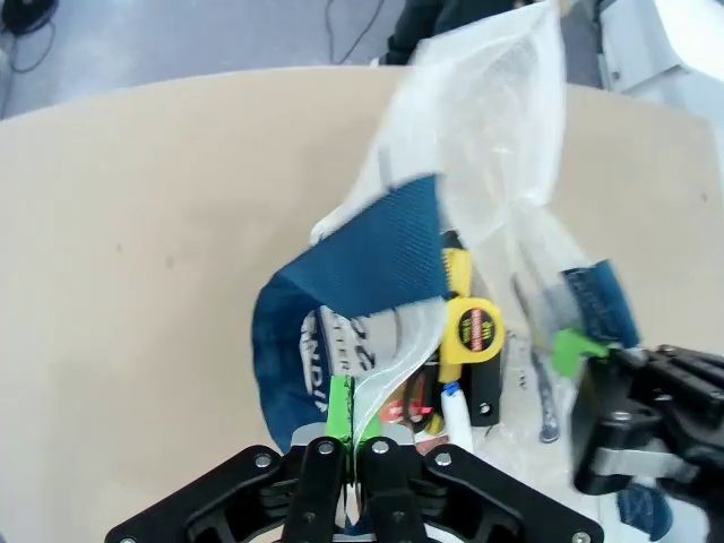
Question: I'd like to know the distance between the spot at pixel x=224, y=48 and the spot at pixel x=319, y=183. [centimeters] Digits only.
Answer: 118.1

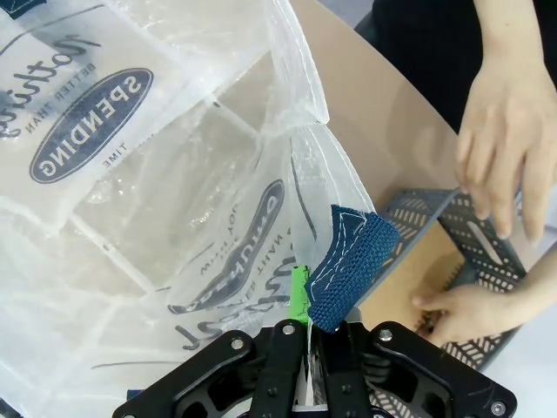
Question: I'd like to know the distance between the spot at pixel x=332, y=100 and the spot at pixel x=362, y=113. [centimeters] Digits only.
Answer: 4.3

